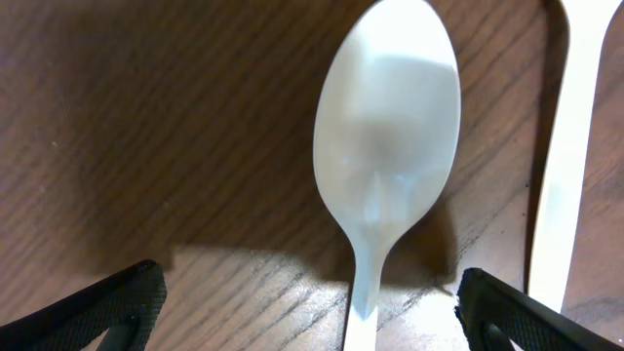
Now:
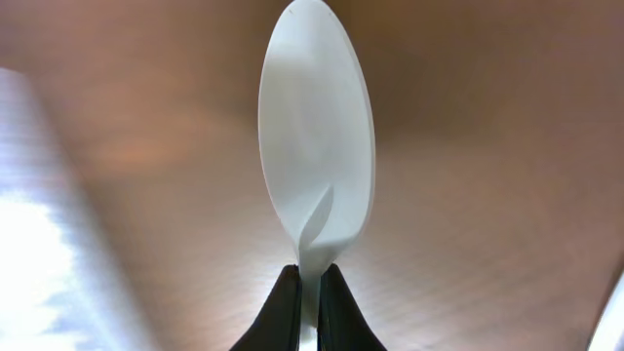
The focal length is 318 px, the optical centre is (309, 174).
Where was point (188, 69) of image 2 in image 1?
out of view
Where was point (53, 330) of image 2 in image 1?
out of view
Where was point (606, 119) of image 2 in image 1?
out of view
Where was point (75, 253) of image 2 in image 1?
out of view
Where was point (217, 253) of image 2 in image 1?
out of view
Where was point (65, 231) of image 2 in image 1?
out of view
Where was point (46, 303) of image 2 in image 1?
out of view
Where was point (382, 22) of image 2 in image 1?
out of view
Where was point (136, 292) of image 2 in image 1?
out of view
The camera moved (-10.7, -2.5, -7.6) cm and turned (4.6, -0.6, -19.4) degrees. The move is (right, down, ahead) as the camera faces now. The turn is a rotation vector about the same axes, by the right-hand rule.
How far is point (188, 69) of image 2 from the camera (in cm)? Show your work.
In image 1: out of view, so can't triangulate
Depth by eye ≈ 18.0 cm
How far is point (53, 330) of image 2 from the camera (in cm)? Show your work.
In image 1: out of view, so can't triangulate
Depth by eye ≈ 20.5 cm
